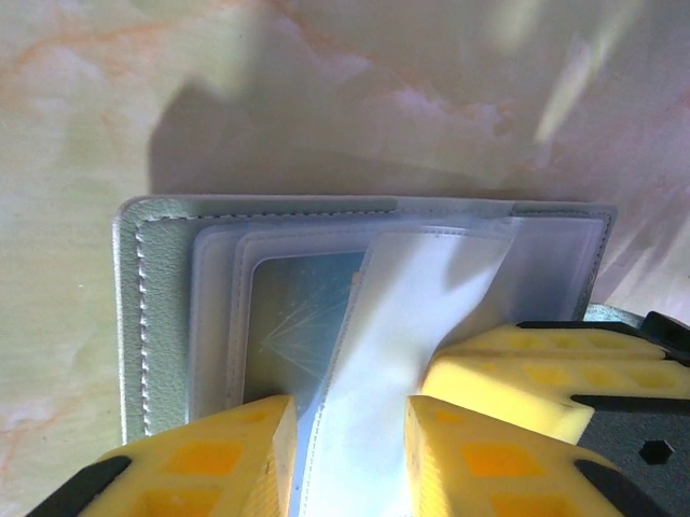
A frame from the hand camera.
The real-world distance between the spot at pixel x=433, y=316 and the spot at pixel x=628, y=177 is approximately 108 mm.
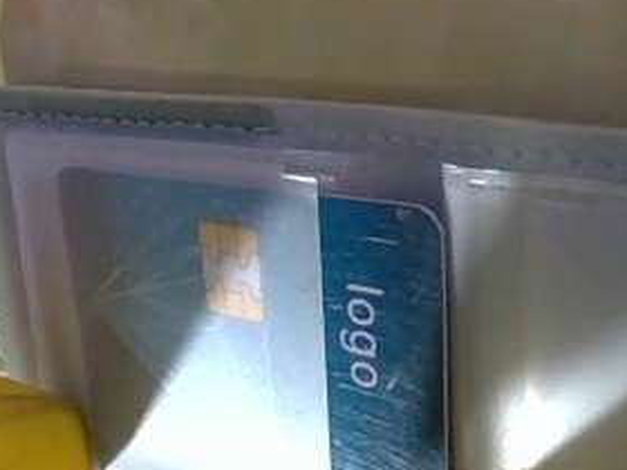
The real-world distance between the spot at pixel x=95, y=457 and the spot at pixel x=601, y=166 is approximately 90 mm.
